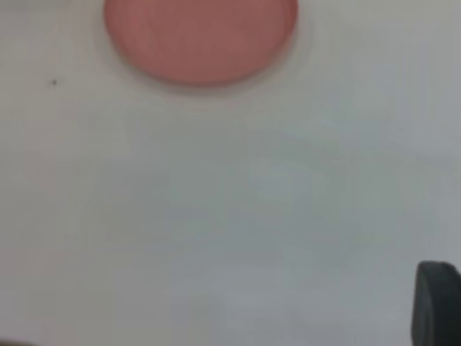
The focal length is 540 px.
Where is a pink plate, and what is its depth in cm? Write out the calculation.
Location: (202, 13)
Edge pixels: (103, 18), (296, 18)
Span in pixels = 296 - 103 = 193 px
Actual span ≈ 20.2 cm
Distance from the camera = focal length · actual span / span in pixels = 540 · 20.2 / 193 = 56.5 cm
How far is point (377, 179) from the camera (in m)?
0.491
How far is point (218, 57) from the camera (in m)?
0.552
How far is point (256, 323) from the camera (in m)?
0.419
